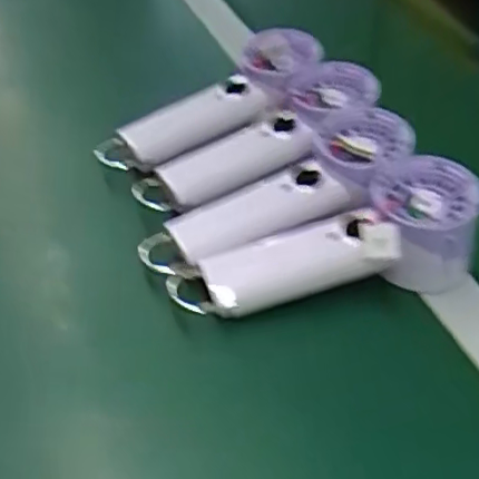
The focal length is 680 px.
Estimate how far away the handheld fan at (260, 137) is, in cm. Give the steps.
Edge pixels: (150, 208), (370, 70)
Actual span ≈ 18.7 cm
Span in pixels = √((370 - 150)² + (208 - 70)²) = 260 px
Distance from the camera = focal length · actual span / span in pixels = 680 · 18.7 / 260 = 48.9 cm
